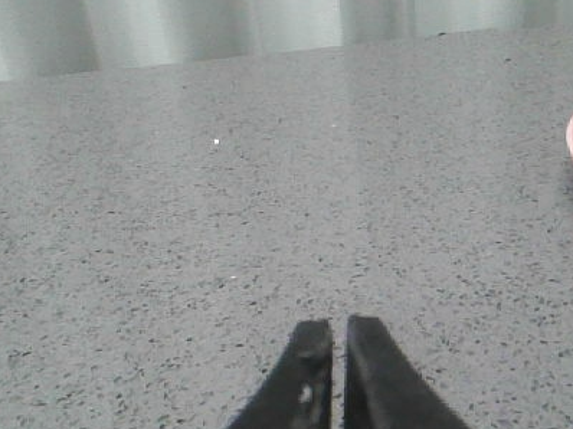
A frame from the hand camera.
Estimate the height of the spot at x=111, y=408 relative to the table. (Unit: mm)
0
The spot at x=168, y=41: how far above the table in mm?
18
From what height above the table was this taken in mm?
150
